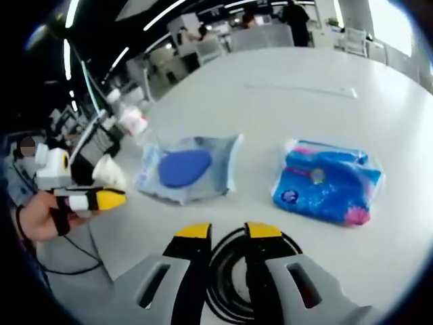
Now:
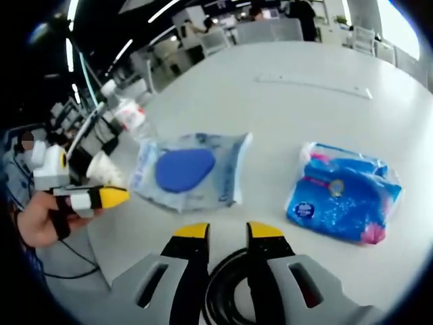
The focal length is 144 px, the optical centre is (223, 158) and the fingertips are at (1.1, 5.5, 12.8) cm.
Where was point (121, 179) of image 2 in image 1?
[126, 180]
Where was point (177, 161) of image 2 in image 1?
[178, 161]
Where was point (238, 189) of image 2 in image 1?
[232, 181]
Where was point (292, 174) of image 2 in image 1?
[276, 165]
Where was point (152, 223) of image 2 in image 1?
[156, 216]
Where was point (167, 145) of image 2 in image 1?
[168, 148]
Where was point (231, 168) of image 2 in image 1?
[225, 164]
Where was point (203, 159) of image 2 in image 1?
[201, 158]
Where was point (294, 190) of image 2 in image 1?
[279, 179]
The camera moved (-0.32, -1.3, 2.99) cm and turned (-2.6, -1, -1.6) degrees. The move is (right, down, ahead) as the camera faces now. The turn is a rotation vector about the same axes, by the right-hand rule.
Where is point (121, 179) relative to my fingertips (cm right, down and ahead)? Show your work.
Match in image 1: (126, 180)
Lens distortion: too large to triangulate
Depth by eye: about 25.3 cm
Right of the camera: about -22.4 cm
Down from the camera: about 4.6 cm
From the fingertips = (right, down, depth) - fingertips = (-22.4, 4.6, 25.3) - (1.1, 5.5, 12.8) = (-23.5, -0.9, 12.5) cm
Would closing now pinch that exact spot? no
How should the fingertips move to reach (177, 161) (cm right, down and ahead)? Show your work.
Match in image 1: (178, 161)
Lens distortion: small
With the camera's turn undone = (178, 161) rotated by (2.6, 1, 1.6) degrees = (181, 153)
Parallax in y = 153 - 161 = -8 px, too small to triangulate
Depth by eye: about 21.5 cm
Right of the camera: about -7.2 cm
Down from the camera: about 0.4 cm
From the fingertips = (right, down, depth) - fingertips = (-7.2, 0.4, 21.5) - (1.1, 5.5, 12.8) = (-8.3, -5.1, 8.7) cm
Would closing now pinch that exact spot? no
